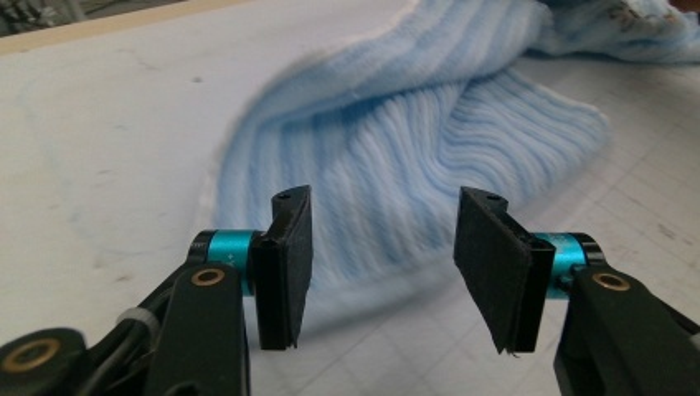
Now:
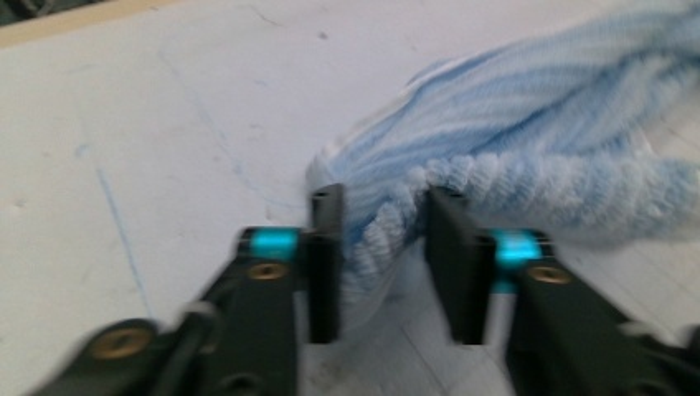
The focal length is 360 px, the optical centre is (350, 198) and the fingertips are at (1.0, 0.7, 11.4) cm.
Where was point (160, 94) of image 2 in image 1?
[6, 140]
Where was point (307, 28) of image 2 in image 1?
[183, 72]
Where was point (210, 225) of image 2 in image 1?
[28, 277]
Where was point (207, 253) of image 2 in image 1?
[18, 308]
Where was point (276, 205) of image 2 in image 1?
[108, 253]
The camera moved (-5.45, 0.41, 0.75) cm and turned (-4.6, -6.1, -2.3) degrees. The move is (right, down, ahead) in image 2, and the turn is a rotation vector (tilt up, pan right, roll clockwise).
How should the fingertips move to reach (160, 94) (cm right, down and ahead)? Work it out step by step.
In image 1: (6, 140)
Lens distortion: small
Corrected for the turn = (6, 140) rotated by (4.6, 6.1, 2.3) degrees = (71, 104)
Parallax in x = 71 − 160 = -89 px
Pixels from centre = 71 − 350 = -279 px
Depth = (focal length × move right − pixels from centre × move ahead) / parallax = (360 × (-5.45) − (-279) × 0.75) / (-89) = (-1962 − (-209.25)) / (-89) = -1752.75 / (-89) = 19.7 cm
Right of the camera = (x − centre x) × depth / focal length = (160 − 350) × 19.7 / 360 = -10.4 cm
Down from the camera = (y − centre y) × depth / focal length = (94 − 198) × 19.7 / 360 = -5.7 cm
From the fingertips = (right, down, depth) − fingertips = (-10.4, -5.7, 19.7) − (1.0, 0.7, 11.4) = (-11.4, -6.4, 8.3) cm
If I closed now, would that point be between the fingertips? no
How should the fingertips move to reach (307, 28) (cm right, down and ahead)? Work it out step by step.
In image 1: (183, 72)
Lens distortion: small
Corrected for the turn = (183, 72) rotated by (4.6, 6.1, 2.3) degrees = (229, 39)
Parallax in x = 229 − 307 = -78 px
Pixels from centre = 229 − 350 = -121 px
Depth = (focal length × move right − pixels from centre × move ahead) / parallax = (360 × (-5.45) − (-121) × 0.75) / (-78) = (-1962 − (-90.75)) / (-78) = -1871.25 / (-78) = 24.0 cm
Right of the camera = (x − centre x) × depth / focal length = (307 − 350) × 24.0 / 360 = -2.9 cm
Down from the camera = (y − centre y) × depth / focal length = (28 − 198) × 24.0 / 360 = -11.3 cm
From the fingertips = (right, down, depth) − fingertips = (-2.9, -11.3, 24.0) − (1.0, 0.7, 11.4) = (-3.9, -12.0, 12.6) cm
If I closed now, would that point be between the fingertips? no
